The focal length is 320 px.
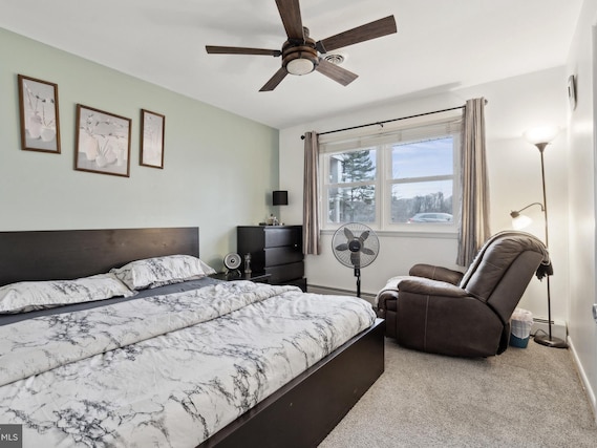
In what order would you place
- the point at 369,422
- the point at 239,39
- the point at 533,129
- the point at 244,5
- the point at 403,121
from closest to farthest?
the point at 369,422, the point at 244,5, the point at 239,39, the point at 533,129, the point at 403,121

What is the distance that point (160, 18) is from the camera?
85.5 inches

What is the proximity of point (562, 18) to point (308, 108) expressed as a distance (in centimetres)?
240

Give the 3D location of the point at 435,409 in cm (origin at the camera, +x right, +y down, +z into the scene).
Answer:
(80, 108, 188)

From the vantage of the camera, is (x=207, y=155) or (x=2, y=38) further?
(x=207, y=155)

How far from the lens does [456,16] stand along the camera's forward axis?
2.23 m

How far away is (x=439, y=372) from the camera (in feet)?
7.63

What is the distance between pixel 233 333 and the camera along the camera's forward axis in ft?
5.24

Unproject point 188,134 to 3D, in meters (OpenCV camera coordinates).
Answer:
(-1.26, -1.01, 3.55)

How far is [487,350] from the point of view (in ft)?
7.86

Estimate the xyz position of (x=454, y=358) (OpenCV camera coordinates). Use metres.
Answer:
(1.23, 1.06, 2.56)

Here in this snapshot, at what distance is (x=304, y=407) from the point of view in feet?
4.73

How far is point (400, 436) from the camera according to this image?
164 centimetres

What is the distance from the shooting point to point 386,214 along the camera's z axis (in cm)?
399

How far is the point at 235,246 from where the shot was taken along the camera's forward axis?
4136 mm

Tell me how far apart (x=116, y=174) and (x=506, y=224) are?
380cm

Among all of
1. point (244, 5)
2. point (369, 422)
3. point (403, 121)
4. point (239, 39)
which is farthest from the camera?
point (403, 121)

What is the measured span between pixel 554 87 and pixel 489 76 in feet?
1.82

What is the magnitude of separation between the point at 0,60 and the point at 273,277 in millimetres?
3145

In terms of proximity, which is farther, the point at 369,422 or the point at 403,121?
the point at 403,121

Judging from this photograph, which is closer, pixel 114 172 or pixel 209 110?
pixel 114 172

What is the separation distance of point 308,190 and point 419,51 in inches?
82.9

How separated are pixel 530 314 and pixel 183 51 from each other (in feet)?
12.1
